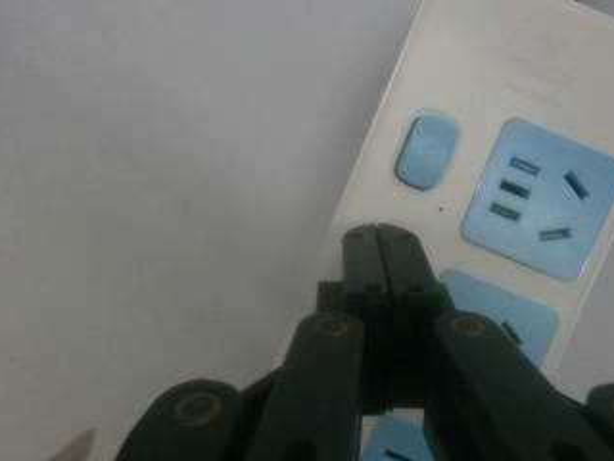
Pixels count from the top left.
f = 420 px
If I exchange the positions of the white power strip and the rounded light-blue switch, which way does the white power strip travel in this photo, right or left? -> left
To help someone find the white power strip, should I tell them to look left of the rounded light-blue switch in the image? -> no
